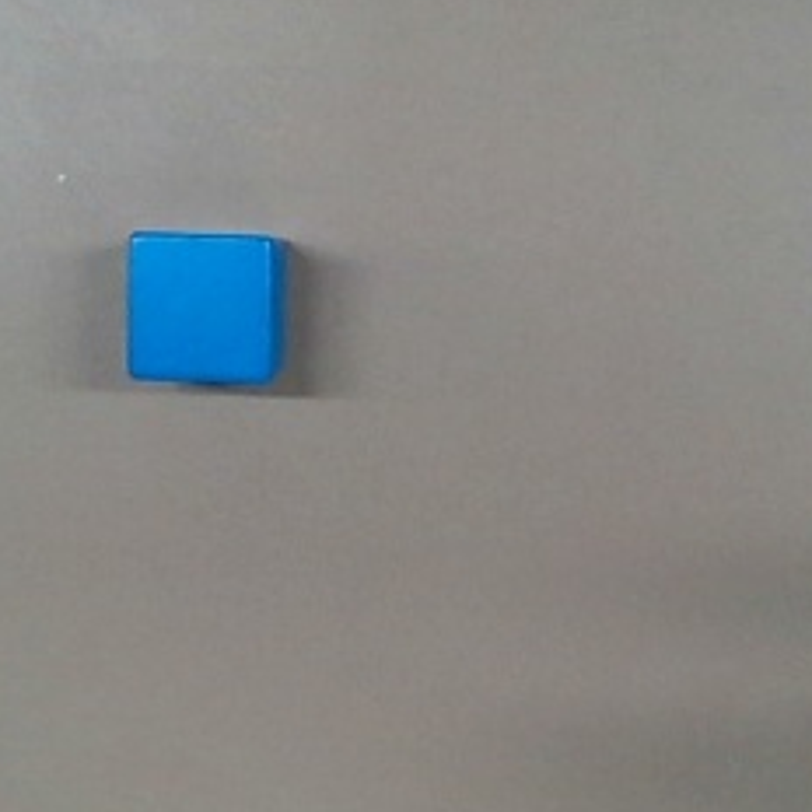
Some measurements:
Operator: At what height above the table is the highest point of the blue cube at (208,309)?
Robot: approx. 5.2 centimeters
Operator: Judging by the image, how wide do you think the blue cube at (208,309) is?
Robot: approx. 5.0 centimeters
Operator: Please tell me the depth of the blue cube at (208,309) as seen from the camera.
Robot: approx. 45.4 centimeters
